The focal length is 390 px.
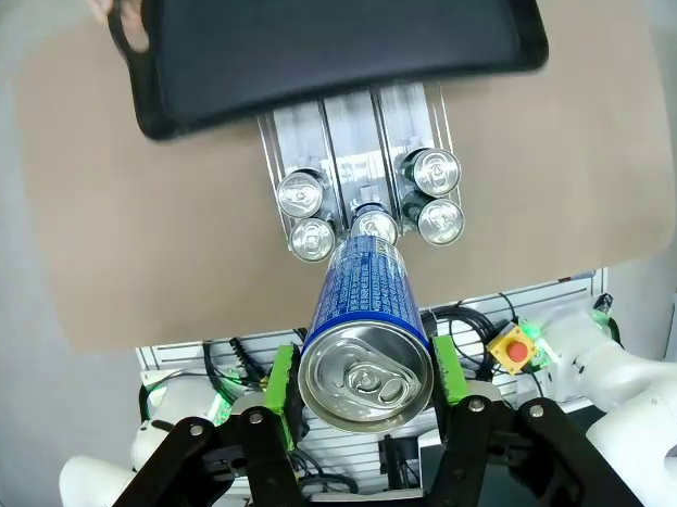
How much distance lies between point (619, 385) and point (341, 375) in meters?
0.593

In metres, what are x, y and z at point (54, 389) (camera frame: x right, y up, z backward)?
(-1.588, -0.762, -1.706)

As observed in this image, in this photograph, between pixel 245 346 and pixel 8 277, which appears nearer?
pixel 245 346

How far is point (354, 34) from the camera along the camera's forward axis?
0.406m

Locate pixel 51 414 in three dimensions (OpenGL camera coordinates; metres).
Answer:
(-1.702, -0.957, -1.754)

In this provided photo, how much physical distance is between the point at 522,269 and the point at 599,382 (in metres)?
0.244

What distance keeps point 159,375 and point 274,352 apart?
0.279 m

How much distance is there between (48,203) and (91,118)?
0.180 meters

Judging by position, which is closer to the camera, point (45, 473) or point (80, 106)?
point (80, 106)

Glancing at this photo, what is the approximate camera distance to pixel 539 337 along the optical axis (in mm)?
729

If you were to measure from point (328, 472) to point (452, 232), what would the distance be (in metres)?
0.684

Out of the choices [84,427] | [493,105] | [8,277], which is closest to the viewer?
[493,105]

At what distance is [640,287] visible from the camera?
1.445 m

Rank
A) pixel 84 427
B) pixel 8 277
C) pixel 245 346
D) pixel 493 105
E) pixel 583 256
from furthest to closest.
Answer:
pixel 84 427 > pixel 8 277 > pixel 245 346 > pixel 583 256 > pixel 493 105

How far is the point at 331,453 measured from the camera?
81.6cm

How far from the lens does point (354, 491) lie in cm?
82.2

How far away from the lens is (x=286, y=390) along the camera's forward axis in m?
0.129

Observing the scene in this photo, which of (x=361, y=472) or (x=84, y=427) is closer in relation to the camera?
(x=361, y=472)

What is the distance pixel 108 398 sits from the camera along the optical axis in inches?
66.76

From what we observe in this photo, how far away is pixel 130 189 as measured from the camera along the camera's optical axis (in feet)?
1.846

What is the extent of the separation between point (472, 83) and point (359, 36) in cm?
20.1

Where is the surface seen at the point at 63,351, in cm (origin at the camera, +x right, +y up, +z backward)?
(-142.1, -50.6, -164.4)

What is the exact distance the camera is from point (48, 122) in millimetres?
538
